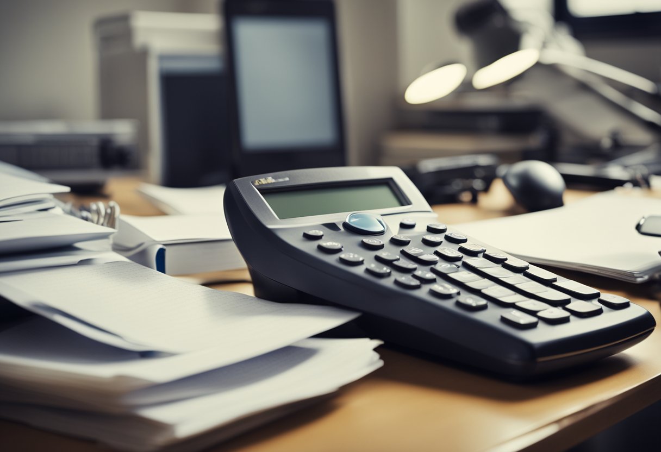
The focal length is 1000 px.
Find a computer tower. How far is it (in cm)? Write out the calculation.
Location: (168, 92)
Edge pixels: (135, 11), (204, 184)
Apparent span = sqrt((204 - 135)**2 + (184 - 11)**2) = 186 px
True span ~ 22.2 cm
Depth = focal length * true span / apparent span = 1000 * 22.2 / 186 = 119.4 cm
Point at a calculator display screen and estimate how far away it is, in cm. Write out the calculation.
Location: (331, 199)
Edge pixels: (268, 203), (397, 195)
Apparent span = sqrt((397 - 268)**2 + (203 - 195)**2) = 129 px
True span ~ 6.9 cm
Depth = focal length * true span / apparent span = 1000 * 6.9 / 129 = 53.5 cm
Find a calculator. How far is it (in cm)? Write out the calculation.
Location: (419, 272)
Edge pixels: (224, 199), (624, 348)
Apparent span = sqrt((624 - 224)**2 + (348 - 199)**2) = 427 px
True span ~ 20.1 cm
Depth = focal length * true span / apparent span = 1000 * 20.1 / 427 = 47.1 cm
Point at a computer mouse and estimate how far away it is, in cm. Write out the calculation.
Location: (535, 185)
Edge pixels: (506, 171), (562, 198)
Apparent span = sqrt((562 - 506)**2 + (198 - 171)**2) = 62 px
True span ~ 4.6 cm
Depth = focal length * true span / apparent span = 1000 * 4.6 / 62 = 74.2 cm
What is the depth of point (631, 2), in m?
1.613
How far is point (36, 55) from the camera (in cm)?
150.2
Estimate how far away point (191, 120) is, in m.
1.187
